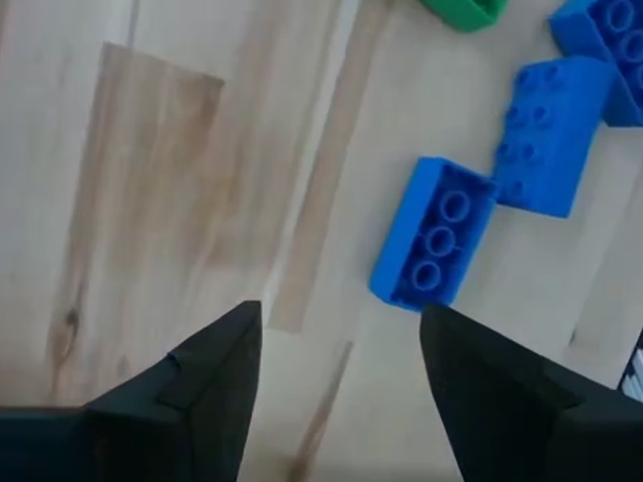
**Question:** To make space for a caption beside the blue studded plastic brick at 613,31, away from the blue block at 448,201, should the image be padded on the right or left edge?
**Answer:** right

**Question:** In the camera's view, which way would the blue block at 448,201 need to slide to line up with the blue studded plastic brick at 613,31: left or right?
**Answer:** right

